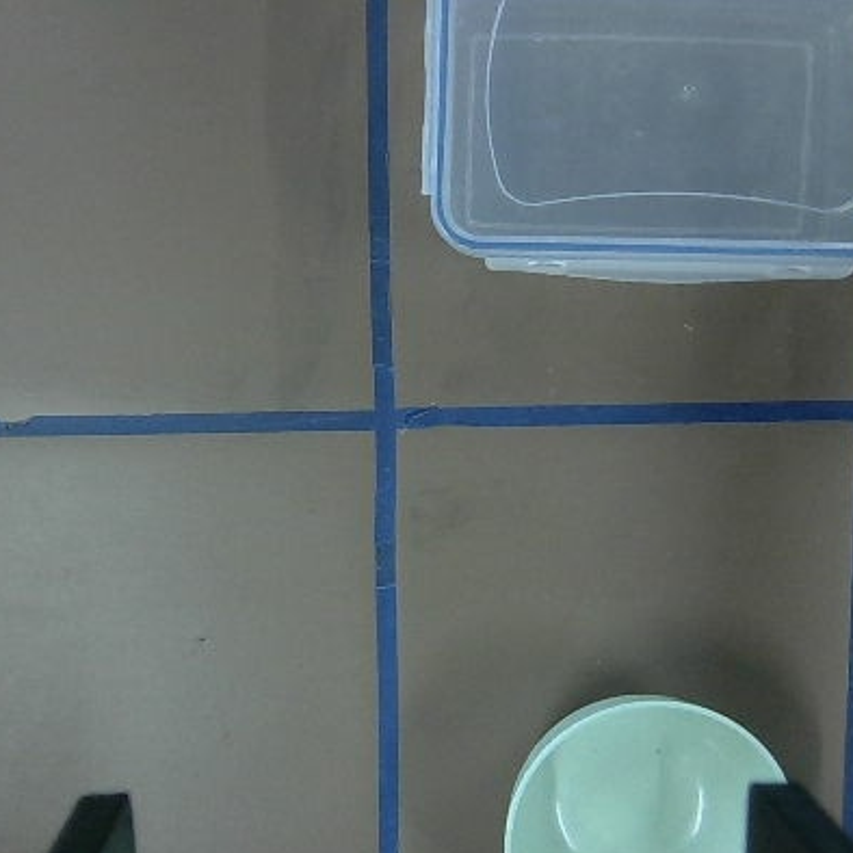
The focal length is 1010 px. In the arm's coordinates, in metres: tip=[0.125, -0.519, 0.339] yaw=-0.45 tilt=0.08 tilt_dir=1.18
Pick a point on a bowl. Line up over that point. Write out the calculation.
Bowl: at (631, 795)
Where the gripper would land: (390, 542)
Offset right in the picture ≈ 0.117 m
Offset up in the picture ≈ -0.130 m
Picture right, in the arm's axes = (cos(yaw), sin(yaw)) = (cos(-0.45), sin(-0.45)) = (0.900, -0.435)
Picture up, in the arm's axes = (-sin(yaw), cos(yaw)) = (0.435, 0.900)
Move = offset right · picture right + offset up · picture up = 0.117 · (0.900, -0.435) + (-0.130) · (0.435, 0.900) = (0.049, -0.168) m
Target = tip + move = (0.125, -0.519) + (0.049, -0.168) = (0.174, -0.687) m
Length of the move = √(0.049² + (-0.168)²) = 0.175 m
Lined up already (within 0.02 m)? 0.175 ≥ 0.02, so no
